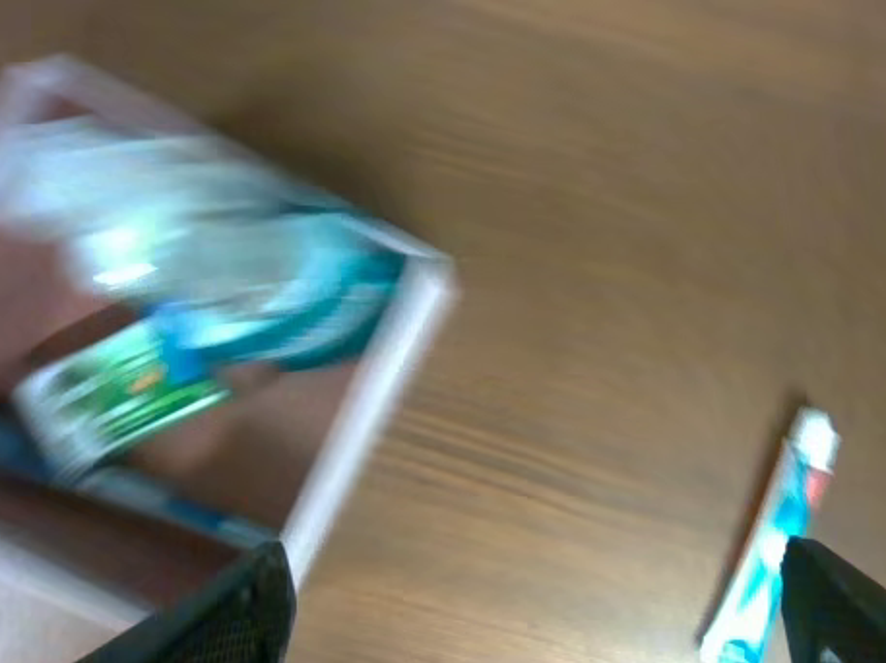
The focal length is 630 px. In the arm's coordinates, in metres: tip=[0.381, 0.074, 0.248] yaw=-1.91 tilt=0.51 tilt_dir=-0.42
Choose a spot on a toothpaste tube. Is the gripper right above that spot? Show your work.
Toothpaste tube: pixel (735, 636)
Spot straight below the gripper: (503, 447)
Error right in the image ~ 0.128 m
Error up in the image ~ -0.103 m
Image right, in the arm's axes = (cos(yaw), sin(yaw)) = (cos(-1.91), sin(-1.91)) = (-0.333, -0.943)
Image up, in the arm's axes = (-sin(yaw), cos(yaw)) = (0.943, -0.333)
Move = error right * image right + error up * image up = 0.128 * (-0.333, -0.943) + (-0.103) * (0.943, -0.333) = (-0.140, -0.086) m
New position = tip + move = (0.381, 0.074) + (-0.140, -0.086) = (0.241, -0.012) m
Distance to move = sqrt((-0.140)**2 + (-0.086)**2) = 0.164 m
Lined up (within 0.02 m)? 0.164 >= 0.02, so no
